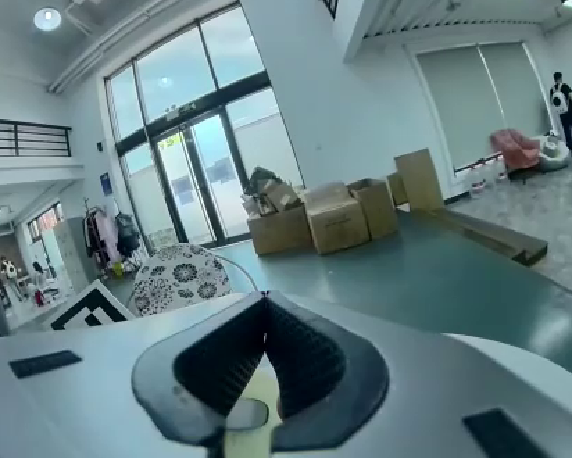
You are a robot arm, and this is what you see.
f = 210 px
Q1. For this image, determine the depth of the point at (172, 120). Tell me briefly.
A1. The point at (172, 120) sits about 3.17 meters away.

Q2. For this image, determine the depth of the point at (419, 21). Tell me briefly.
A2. The point at (419, 21) sits about 1.99 meters away.

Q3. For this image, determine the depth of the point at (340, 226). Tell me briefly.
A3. The point at (340, 226) sits about 2.17 meters away.

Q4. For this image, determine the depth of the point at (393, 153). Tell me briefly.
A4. The point at (393, 153) sits about 2.90 meters away.

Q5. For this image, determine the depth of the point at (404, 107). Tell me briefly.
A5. The point at (404, 107) sits about 2.68 meters away.

